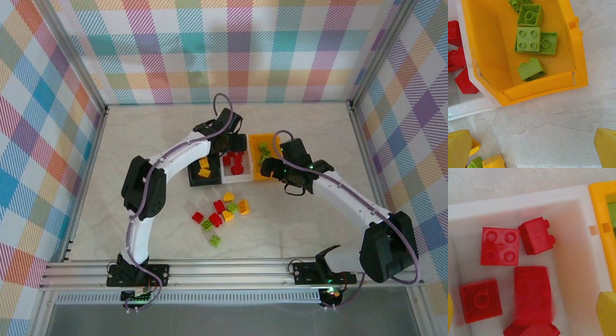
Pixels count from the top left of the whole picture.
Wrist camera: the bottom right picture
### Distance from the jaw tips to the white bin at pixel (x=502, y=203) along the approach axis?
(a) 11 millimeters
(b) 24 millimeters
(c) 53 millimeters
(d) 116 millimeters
c

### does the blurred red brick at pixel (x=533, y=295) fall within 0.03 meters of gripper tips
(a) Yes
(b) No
b

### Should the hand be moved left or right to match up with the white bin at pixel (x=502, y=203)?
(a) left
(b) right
a

